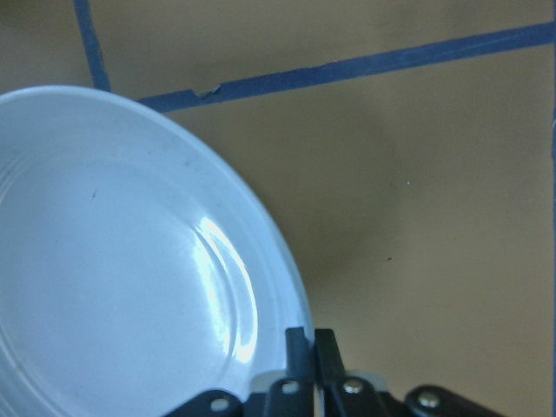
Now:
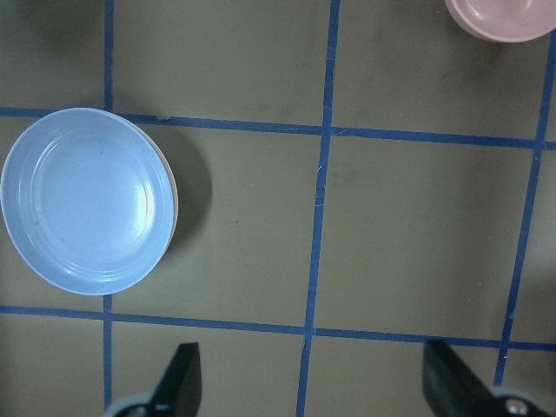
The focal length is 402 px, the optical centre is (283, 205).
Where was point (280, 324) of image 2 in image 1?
out of view
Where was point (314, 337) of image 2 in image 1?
out of view
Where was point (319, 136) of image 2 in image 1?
[548, 46]
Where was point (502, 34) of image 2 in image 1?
out of view
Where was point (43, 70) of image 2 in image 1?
out of view
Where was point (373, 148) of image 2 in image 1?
out of view
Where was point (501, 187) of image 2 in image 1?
out of view
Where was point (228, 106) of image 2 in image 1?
[331, 31]
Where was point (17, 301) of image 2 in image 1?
out of view
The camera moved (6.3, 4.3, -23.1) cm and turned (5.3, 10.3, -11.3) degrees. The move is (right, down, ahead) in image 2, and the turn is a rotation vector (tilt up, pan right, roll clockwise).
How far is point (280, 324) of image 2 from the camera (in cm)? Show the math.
In image 1: out of view, so can't triangulate
Estimated depth: about 49.0 cm
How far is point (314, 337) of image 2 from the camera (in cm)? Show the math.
In image 1: out of view, so can't triangulate
Estimated depth: about 49.2 cm
